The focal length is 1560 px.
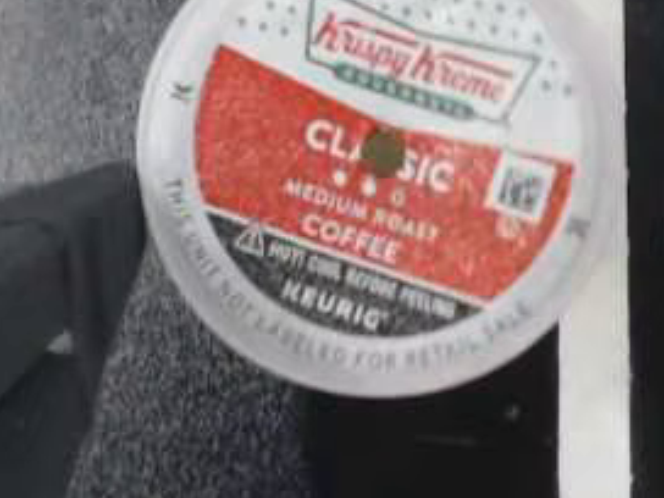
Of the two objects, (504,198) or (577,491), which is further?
(577,491)

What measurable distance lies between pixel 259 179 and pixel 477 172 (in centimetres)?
2.3

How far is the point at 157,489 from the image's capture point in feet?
0.644

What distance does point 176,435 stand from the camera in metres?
0.196

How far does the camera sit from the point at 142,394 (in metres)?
0.197

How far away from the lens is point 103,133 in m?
0.199

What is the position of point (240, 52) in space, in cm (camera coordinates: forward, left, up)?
(16.3, 1.0, 2.1)

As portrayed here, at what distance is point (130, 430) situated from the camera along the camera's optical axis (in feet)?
0.646

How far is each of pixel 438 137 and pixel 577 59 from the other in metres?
0.016

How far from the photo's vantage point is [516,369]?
194mm

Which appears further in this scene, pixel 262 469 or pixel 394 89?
pixel 262 469

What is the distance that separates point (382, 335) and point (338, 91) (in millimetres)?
26

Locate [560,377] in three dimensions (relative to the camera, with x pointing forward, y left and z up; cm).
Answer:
(19.4, -2.8, -1.6)

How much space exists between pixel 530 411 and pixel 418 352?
0.126 ft

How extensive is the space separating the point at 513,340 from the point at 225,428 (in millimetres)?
51

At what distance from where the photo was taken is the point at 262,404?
196 millimetres

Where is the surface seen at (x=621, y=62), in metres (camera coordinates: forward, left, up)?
(0.195, -0.036, 0.024)

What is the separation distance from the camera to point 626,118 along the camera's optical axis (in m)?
0.194

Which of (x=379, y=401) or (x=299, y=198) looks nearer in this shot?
(x=299, y=198)

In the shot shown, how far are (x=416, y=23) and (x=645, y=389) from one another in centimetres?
6.0

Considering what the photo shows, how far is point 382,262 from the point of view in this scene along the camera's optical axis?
161 millimetres
